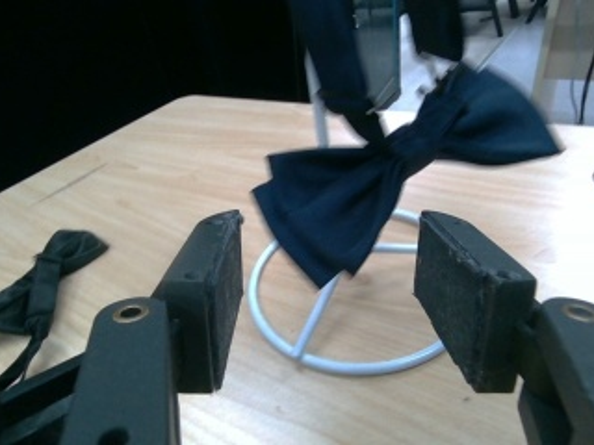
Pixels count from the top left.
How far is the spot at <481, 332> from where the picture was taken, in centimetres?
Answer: The spot at <481, 332> sits about 7.3 centimetres away.
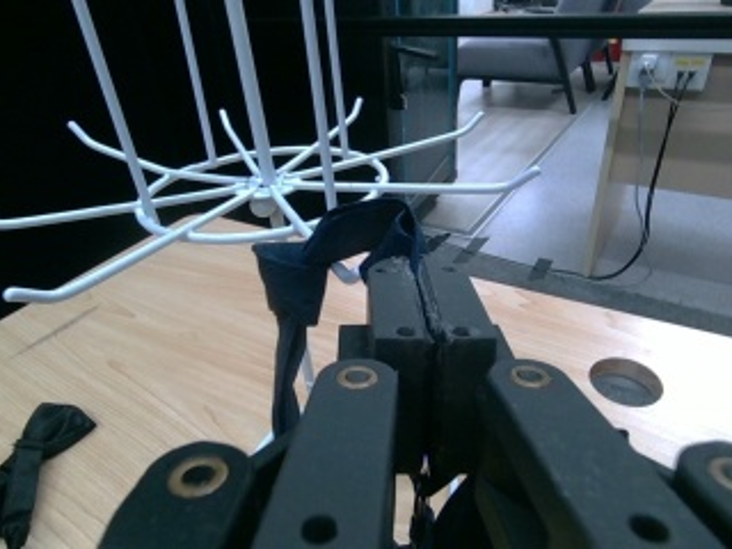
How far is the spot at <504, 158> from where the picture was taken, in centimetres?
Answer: The spot at <504, 158> sits about 248.3 centimetres away.
